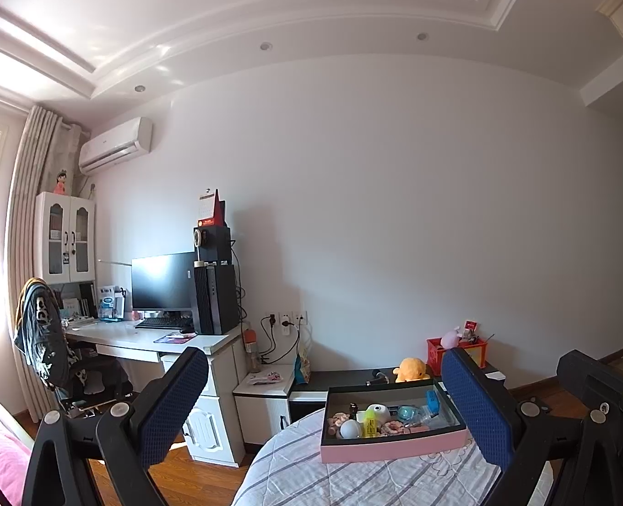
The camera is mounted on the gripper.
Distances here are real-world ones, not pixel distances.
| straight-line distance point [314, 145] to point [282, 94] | 0.49 meters |
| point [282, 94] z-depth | 1.79 meters |
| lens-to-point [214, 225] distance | 1.50 meters |
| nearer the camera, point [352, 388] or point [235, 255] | Point [352, 388] |
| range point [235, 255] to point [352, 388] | 1.30 meters |
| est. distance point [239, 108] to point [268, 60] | 0.45 meters |
